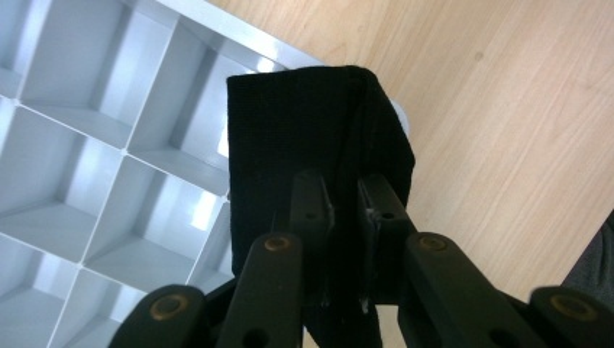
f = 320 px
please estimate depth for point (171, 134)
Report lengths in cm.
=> Roughly 21.7 cm.
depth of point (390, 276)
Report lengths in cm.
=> Roughly 7.9 cm.
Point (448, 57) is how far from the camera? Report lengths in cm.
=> Roughly 21.5 cm.
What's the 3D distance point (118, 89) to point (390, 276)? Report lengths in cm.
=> Roughly 21.8 cm.
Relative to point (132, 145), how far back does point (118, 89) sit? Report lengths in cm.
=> Roughly 4.2 cm.
